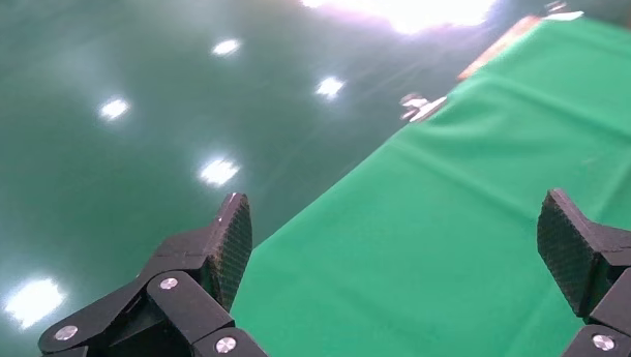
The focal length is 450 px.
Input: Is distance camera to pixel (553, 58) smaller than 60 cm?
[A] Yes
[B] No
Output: [B]
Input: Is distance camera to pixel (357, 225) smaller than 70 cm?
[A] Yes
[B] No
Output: [A]
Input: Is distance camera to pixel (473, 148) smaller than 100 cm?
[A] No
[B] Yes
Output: [B]
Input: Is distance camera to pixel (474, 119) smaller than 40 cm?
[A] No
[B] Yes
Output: [A]
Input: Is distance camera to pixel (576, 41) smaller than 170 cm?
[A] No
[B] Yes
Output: [B]
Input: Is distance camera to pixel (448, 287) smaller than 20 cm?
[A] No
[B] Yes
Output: [A]
